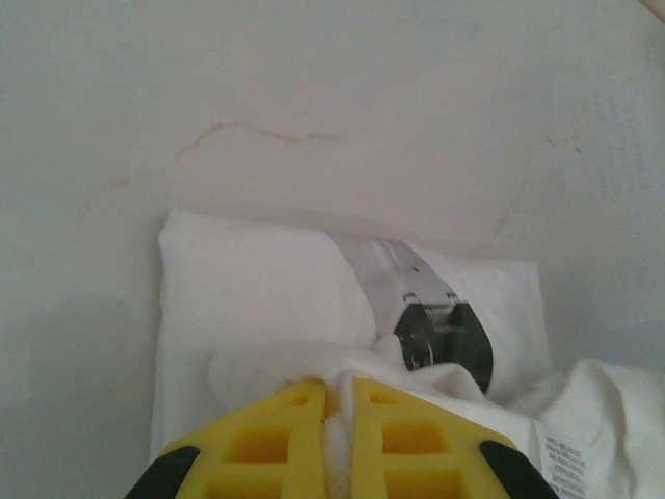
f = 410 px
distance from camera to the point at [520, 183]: 0.283 m.
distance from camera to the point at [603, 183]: 0.345 m.
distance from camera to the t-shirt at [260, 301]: 0.154 m.
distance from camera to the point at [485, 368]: 0.185 m.
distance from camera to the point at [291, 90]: 0.198 m.
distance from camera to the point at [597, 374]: 0.172 m.
